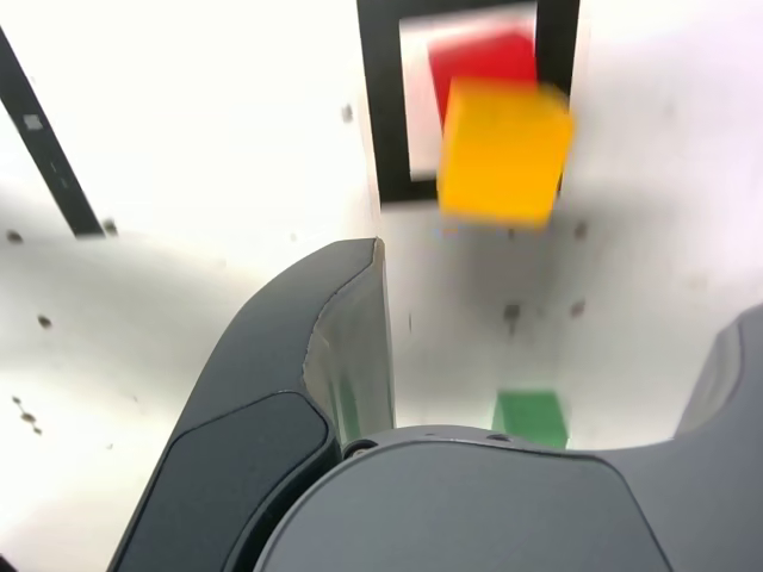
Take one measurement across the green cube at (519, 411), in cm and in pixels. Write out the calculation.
Physical size ~ 4.7 cm
Endpoints: (495, 407), (564, 421)
Size in the image = sqrt((564 - 495)**2 + (421 - 407)**2) = 70 px
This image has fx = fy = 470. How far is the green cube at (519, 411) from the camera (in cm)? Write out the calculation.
Distance = focal length * physical size / size in the image = 470 * 4.7 / 70 = 31.6 cm
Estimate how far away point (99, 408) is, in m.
0.37
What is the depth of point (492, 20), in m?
0.21
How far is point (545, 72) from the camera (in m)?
0.22
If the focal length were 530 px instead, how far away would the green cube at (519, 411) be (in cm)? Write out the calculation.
Distance = focal length * physical size / size in the image = 530 * 4.7 / 70 = 35.6 cm
